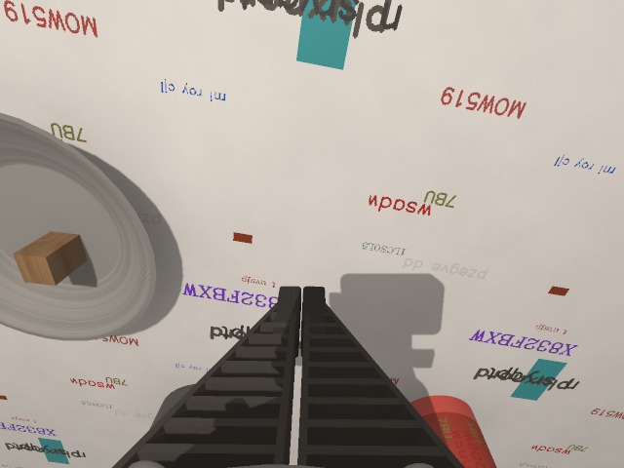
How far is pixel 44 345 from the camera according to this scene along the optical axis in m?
0.260

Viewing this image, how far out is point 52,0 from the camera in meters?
0.147

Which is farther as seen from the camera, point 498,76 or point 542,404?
point 542,404

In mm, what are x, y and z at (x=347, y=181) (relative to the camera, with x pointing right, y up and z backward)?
(21, 31, -183)

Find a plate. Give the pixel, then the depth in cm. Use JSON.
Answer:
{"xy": [71, 206], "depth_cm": 19.3}

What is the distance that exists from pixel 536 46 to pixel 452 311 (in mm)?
165

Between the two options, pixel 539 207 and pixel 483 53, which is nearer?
pixel 483 53

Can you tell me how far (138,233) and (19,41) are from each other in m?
0.110

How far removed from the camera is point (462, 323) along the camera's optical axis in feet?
0.755

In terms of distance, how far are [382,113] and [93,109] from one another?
15.7cm

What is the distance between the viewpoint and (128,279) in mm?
209

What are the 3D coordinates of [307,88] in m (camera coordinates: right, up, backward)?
(-0.002, 0.075, -0.160)

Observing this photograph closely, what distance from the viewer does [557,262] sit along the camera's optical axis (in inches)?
7.99

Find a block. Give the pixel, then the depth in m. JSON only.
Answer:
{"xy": [51, 258], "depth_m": 0.182}

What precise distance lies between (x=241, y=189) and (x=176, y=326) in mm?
130

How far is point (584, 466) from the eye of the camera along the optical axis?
12.26 inches

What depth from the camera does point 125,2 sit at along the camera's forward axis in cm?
14.6

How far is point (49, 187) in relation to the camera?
7.39 inches

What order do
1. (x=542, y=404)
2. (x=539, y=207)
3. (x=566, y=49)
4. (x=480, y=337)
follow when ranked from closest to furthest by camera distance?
1. (x=566, y=49)
2. (x=539, y=207)
3. (x=480, y=337)
4. (x=542, y=404)
